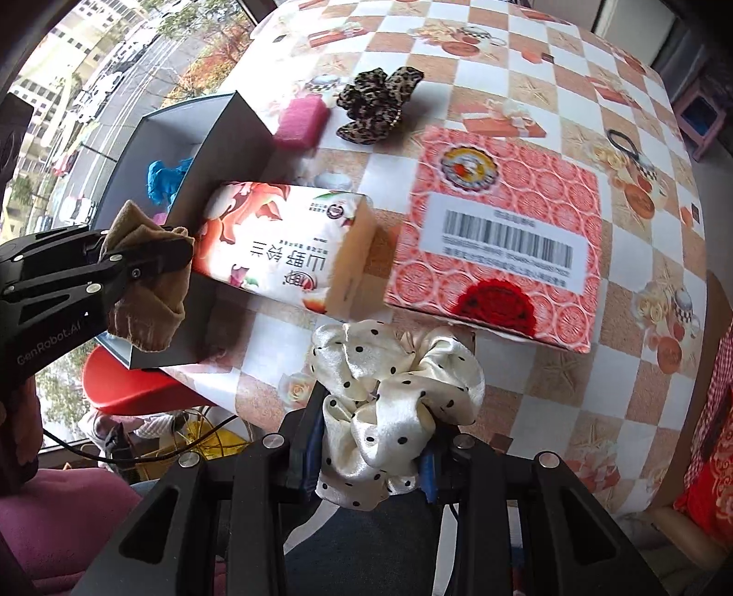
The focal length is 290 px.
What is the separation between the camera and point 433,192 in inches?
3.72

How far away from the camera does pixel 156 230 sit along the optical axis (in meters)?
0.122

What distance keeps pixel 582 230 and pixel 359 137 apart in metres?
0.228

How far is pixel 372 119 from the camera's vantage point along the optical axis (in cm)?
24.1

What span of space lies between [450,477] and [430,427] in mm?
17

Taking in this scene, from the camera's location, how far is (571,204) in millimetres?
84

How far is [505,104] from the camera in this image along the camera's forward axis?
0.802ft

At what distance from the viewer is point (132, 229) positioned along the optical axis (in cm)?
10.7

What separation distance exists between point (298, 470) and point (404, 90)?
0.306 metres

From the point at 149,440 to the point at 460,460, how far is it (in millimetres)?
1168

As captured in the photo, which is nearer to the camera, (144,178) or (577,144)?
(577,144)

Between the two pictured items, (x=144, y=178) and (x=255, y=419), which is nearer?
(x=255, y=419)

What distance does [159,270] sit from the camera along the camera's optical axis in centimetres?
12.1

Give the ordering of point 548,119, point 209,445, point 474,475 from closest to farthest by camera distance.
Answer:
point 474,475 → point 548,119 → point 209,445

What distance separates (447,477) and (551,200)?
100 millimetres

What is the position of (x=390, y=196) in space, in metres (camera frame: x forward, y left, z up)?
(0.259, -0.022, 0.096)

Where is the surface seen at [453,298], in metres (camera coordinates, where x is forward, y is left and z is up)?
(0.091, -0.029, 0.000)

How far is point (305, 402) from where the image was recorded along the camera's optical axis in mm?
247

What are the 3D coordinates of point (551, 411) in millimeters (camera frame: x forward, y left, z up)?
(202, -166, -99)

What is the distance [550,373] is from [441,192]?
8.12 inches

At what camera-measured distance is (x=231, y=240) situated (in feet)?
0.700

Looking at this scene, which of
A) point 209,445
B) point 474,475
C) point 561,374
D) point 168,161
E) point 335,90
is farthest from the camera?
point 209,445

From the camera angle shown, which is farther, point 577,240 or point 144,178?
point 144,178
